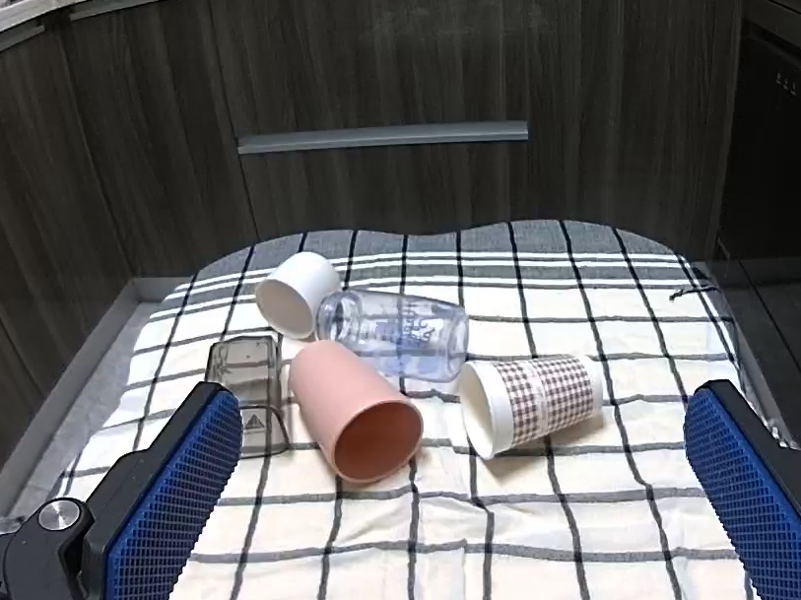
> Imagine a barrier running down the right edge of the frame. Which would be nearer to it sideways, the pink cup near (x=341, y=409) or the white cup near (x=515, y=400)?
the white cup
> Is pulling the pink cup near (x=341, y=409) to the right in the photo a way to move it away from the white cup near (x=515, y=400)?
no
